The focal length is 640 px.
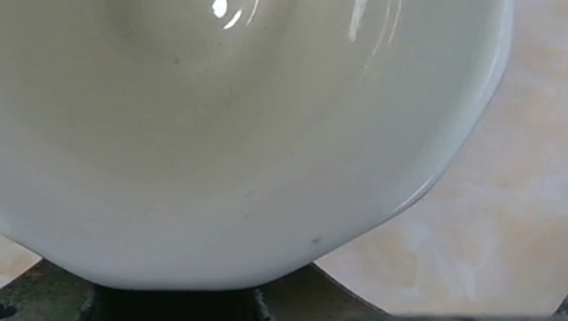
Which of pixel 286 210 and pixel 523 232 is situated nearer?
pixel 286 210

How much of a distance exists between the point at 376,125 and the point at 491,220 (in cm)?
16.0

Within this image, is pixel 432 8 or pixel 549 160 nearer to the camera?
pixel 432 8

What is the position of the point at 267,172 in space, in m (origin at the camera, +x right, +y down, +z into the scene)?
(-0.002, 0.001, 0.084)

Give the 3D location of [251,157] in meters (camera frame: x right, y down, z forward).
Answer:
(-0.005, 0.000, 0.086)

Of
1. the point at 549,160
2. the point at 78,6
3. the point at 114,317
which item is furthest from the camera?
the point at 549,160

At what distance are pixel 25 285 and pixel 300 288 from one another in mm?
38

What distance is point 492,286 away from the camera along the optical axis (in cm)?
23.7

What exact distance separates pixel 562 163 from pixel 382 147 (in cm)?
16.7

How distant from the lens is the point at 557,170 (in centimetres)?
22.9

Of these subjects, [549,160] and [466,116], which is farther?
[549,160]

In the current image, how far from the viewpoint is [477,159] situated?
0.735 feet

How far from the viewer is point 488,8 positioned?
0.080 meters

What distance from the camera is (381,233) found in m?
0.226

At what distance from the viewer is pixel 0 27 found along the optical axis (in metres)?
0.081

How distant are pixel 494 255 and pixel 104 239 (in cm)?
18.4

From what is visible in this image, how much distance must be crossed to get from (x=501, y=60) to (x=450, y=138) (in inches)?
0.45

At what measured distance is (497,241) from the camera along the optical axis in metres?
0.233

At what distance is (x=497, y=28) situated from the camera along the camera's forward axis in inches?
3.17

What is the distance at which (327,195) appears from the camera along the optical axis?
0.082 metres

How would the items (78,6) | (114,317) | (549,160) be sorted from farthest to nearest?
(549,160), (78,6), (114,317)

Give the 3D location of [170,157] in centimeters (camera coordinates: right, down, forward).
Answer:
(-1.6, 0.0, 8.7)
